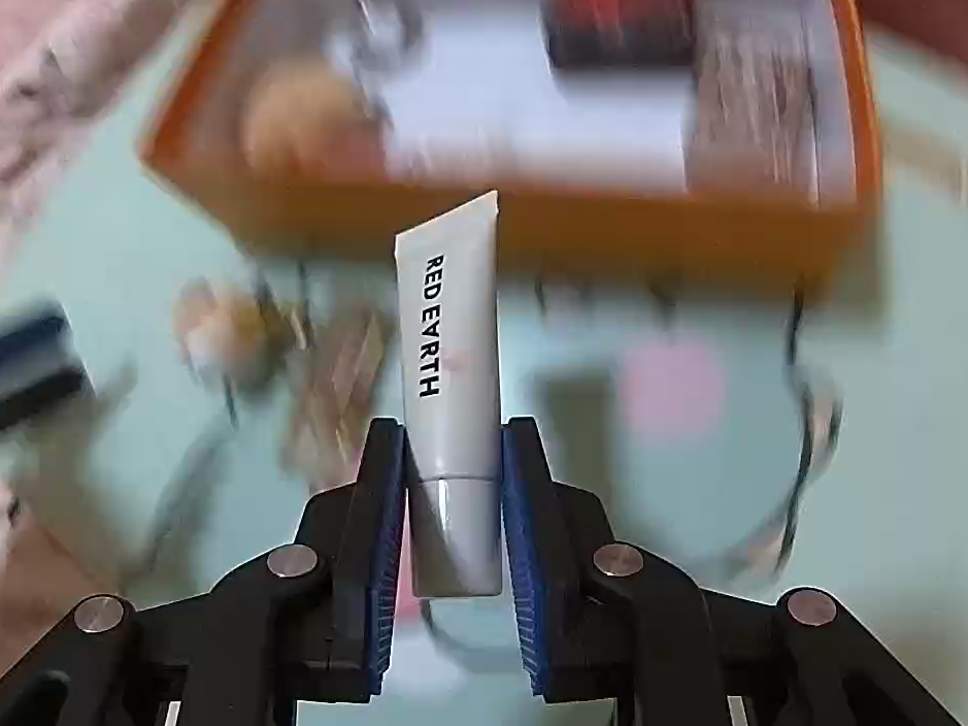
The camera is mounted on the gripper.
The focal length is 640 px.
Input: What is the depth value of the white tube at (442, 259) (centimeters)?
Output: About 12.8 cm.
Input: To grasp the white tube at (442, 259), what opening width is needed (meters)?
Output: 0.018 m, roughly.
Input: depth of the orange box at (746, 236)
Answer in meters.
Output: Around 0.165 m.
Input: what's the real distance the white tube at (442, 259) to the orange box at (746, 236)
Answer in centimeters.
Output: About 9.3 cm, straight-line.
